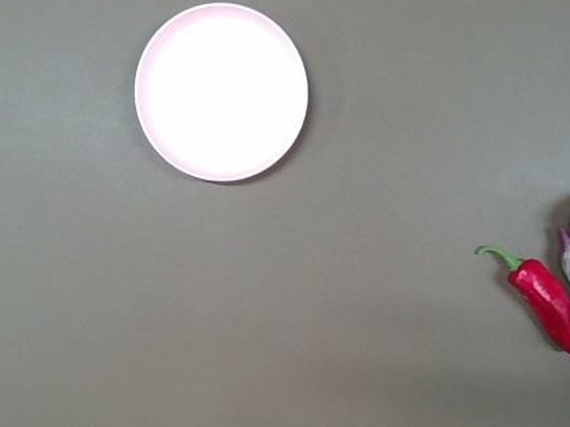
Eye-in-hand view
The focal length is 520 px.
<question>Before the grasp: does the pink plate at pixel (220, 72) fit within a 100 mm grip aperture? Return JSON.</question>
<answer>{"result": false}</answer>
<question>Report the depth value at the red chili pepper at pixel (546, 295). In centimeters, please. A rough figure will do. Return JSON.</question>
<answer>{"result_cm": 61}</answer>
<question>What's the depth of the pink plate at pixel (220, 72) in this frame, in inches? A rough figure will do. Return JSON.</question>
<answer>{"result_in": 24}</answer>
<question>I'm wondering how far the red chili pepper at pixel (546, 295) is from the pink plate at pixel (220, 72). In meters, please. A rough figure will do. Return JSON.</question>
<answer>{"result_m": 0.47}</answer>
